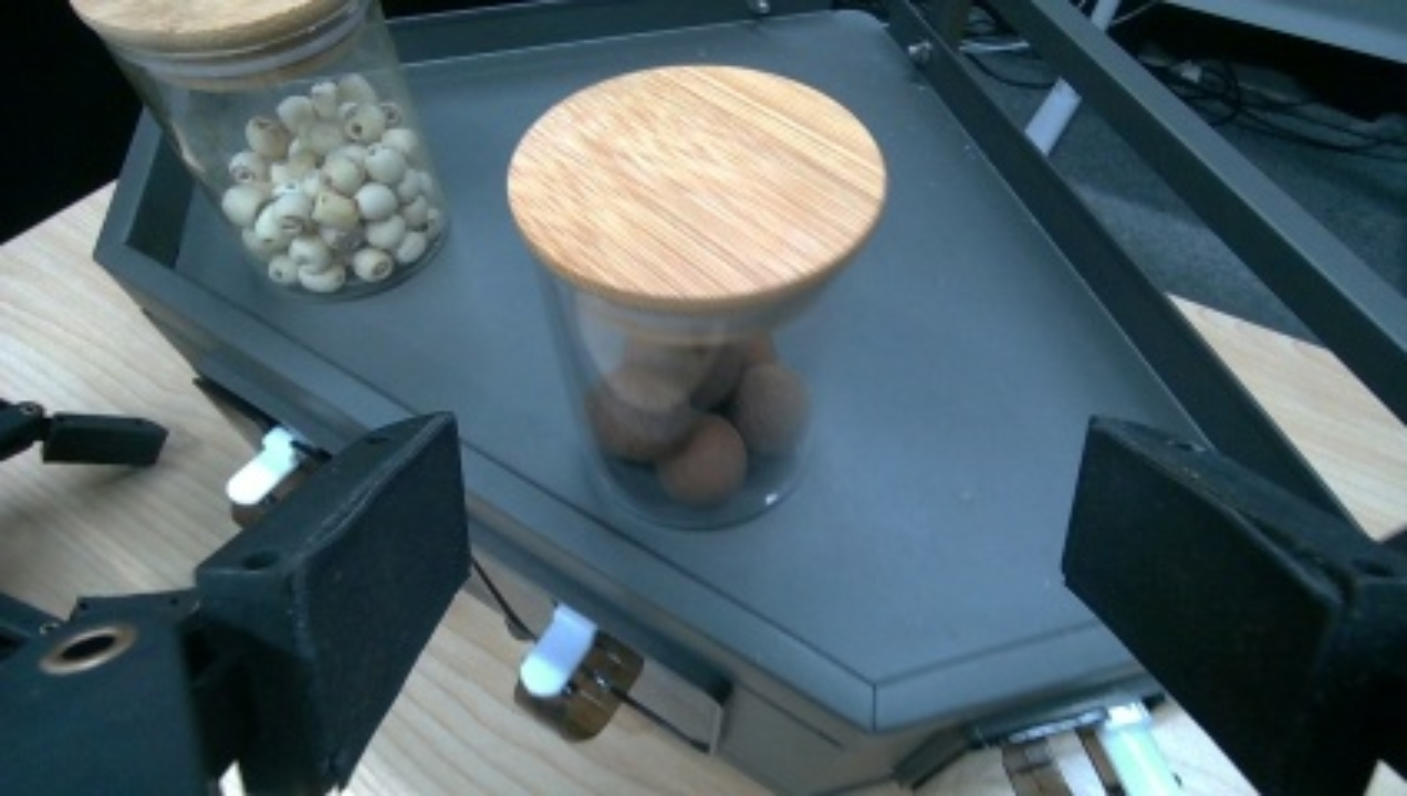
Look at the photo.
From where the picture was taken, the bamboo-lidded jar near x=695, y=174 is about 12.8cm away.
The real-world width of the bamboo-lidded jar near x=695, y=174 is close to 5.8cm.
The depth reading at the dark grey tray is 17.1cm.
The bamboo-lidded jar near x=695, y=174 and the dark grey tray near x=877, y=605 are 10.8cm apart.
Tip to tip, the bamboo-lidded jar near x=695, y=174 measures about 9.9cm.
